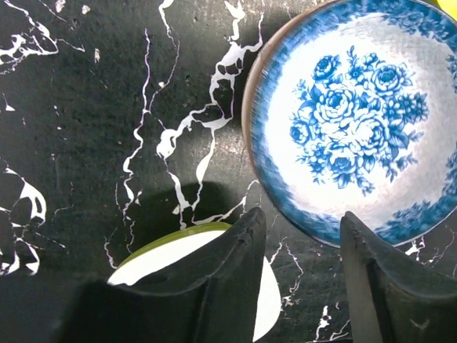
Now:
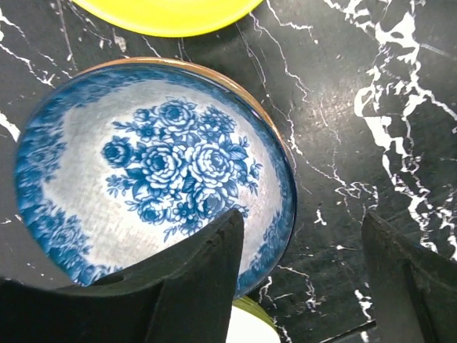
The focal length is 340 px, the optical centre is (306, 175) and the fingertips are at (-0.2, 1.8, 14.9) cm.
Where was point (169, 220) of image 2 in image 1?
[305, 150]
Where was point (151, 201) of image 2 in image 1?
[304, 124]
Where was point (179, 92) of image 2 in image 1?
[423, 68]
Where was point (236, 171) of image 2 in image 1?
[384, 152]
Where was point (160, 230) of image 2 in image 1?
[295, 152]
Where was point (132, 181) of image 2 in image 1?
[307, 97]
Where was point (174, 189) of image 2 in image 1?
[325, 130]
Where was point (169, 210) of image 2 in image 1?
[309, 142]
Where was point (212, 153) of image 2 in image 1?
[377, 126]
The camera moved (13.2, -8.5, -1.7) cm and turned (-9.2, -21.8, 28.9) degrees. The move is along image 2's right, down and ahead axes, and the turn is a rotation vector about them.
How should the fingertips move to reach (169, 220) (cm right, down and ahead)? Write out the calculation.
In image 1: (305, 150)
Lens distortion: small
Corrected for the turn = (305, 150) rotated by (9.2, 21.8, -28.9) degrees = (409, 62)
Parallax in x = 409 - 169 = 240 px
Pixels from centre = 409 - 306 = 103 px
Depth = (focal length × move right - pixels from centre × move ahead) / parallax = (340 × 13.2 - 103 × (-1.7)) / 240 = (4488 - (-175.1)) / 240 = 4663.1 / 240 = 19.4 cm
Right of the camera = (x - centre x) × depth / focal length = (169 - 306) × 19.4 / 340 = -7.8 cm
Down from the camera = (y - centre y) × depth / focal length = (220 - 175) × 19.4 / 340 = 2.6 cm
Offset = (right, down, depth) - fingertips = (-7.8, 2.6, 19.4) - (-0.2, 1.8, 14.9) = (-7.6, 0.8, 4.5) cm
Between the fingers? no
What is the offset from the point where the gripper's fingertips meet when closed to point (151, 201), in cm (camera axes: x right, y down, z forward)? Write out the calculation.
In image 1: (304, 124)
Lens distortion: small
Corrected for the turn = (304, 124) rotated by (9.2, 21.8, -28.9) degrees = (394, 37)
Parallax in x = 394 - 151 = 243 px
Pixels from centre = 394 - 306 = 88 px
Depth = (focal length × move right - pixels from centre × move ahead) / parallax = (340 × 13.2 - 88 × (-1.7)) / 243 = (4488 - (-149.6)) / 243 = 4637.6 / 243 = 19.1 cm
Right of the camera = (x - centre x) × depth / focal length = (151 - 306) × 19.1 / 340 = -8.7 cm
Down from the camera = (y - centre y) × depth / focal length = (201 - 175) × 19.1 / 340 = 1.5 cm
Offset = (right, down, depth) - fingertips = (-8.7, 1.5, 19.1) - (-0.2, 1.8, 14.9) = (-8.5, -0.3, 4.2) cm
Between the fingers? no
